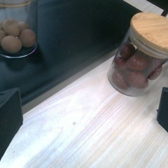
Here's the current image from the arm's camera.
From the spot at (28, 117) to the jar seen at (144, 59) it is 145mm.
Seen from the camera, the spot at (50, 34) lies at a depth of 250mm.
The estimated depth of the spot at (40, 119) from the camera is 170mm.
